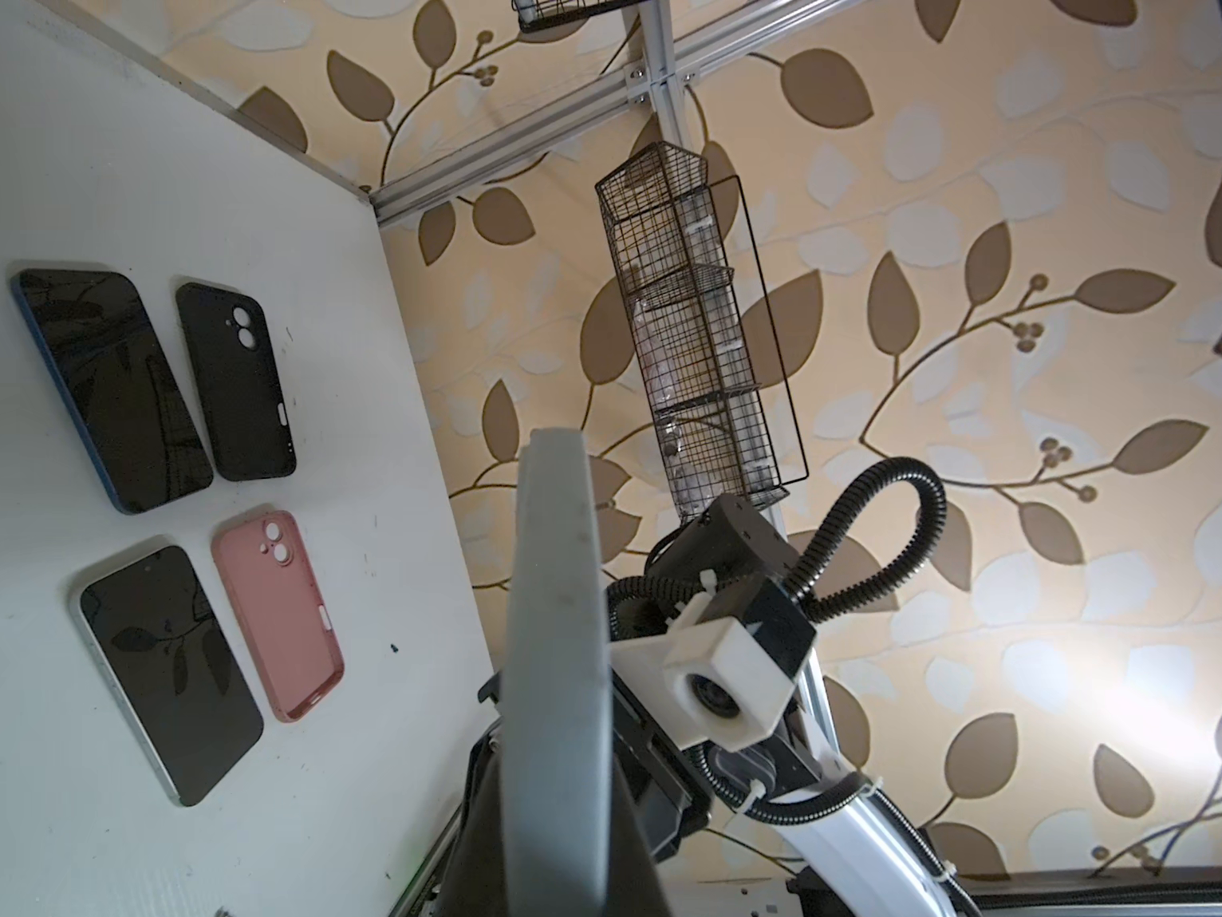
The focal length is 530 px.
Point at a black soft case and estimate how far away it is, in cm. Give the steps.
Pixel: (238, 381)
Endpoints: (215, 287), (259, 478)
Span in pixels = √((259 − 215)² + (478 − 287)²) = 196 px
Physical span ≈ 15.3 cm
Depth = focal length × physical span / span in pixels = 530 × 15.3 / 196 = 41.4 cm
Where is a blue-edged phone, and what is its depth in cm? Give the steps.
Pixel: (117, 390)
Endpoints: (63, 401), (164, 356)
Span in pixels = √((164 − 63)² + (401 − 356)²) = 111 px
Physical span ≈ 6.9 cm
Depth = focal length × physical span / span in pixels = 530 × 6.9 / 111 = 32.9 cm
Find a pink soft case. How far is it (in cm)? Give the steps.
Pixel: (279, 613)
Endpoints: (245, 516), (317, 702)
Span in pixels = √((317 − 245)² + (702 − 516)²) = 199 px
Physical span ≈ 15.5 cm
Depth = focal length × physical span / span in pixels = 530 × 15.5 / 199 = 41.3 cm
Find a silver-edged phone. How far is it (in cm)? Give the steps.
Pixel: (167, 672)
Endpoints: (125, 565), (225, 775)
Span in pixels = √((225 − 125)² + (775 − 565)²) = 233 px
Physical span ≈ 14.6 cm
Depth = focal length × physical span / span in pixels = 530 × 14.6 / 233 = 33.2 cm
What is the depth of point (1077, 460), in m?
0.594
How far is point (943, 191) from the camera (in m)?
0.606
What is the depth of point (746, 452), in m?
0.656
